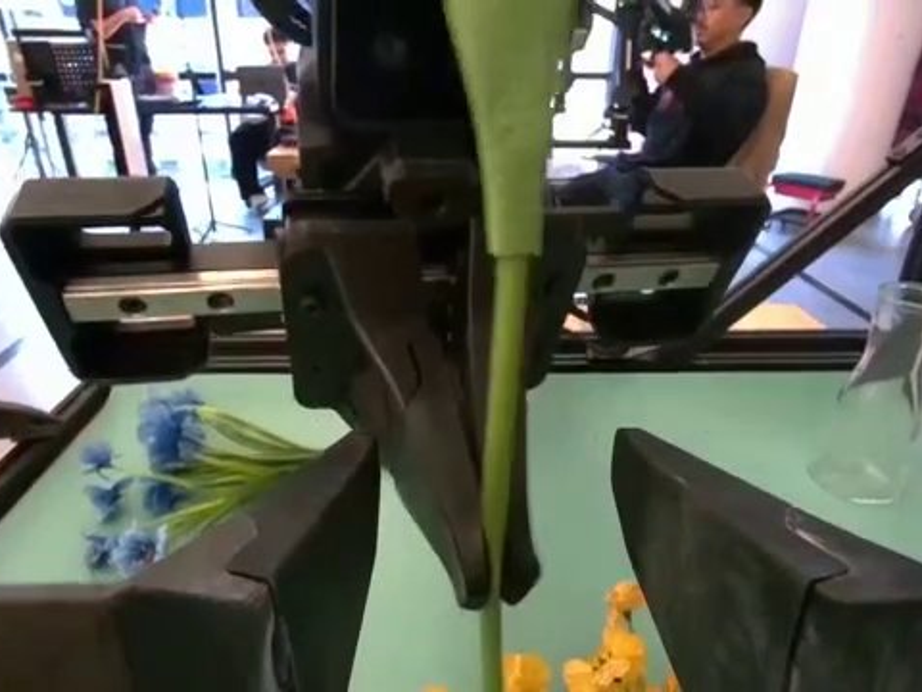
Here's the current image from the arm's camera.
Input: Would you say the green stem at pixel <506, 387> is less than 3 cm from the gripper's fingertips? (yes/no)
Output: Yes.
